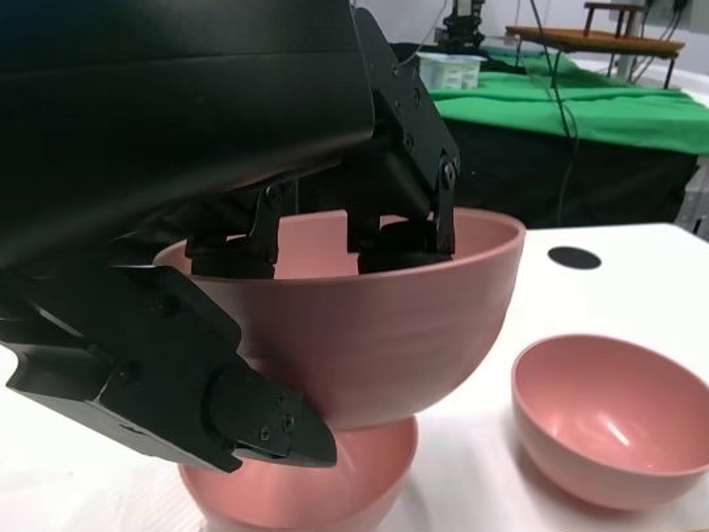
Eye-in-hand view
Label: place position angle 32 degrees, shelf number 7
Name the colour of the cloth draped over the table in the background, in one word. Green
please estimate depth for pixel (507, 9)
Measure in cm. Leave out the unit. 193.2
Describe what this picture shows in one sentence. A black robotic gripper holds a pink bowl above another pink bowl, with a third one nearby on a white table.
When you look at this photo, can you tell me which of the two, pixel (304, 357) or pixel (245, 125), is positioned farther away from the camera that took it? pixel (304, 357)
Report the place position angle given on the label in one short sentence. The place position angle is 32 degrees.
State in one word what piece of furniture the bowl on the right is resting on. Table
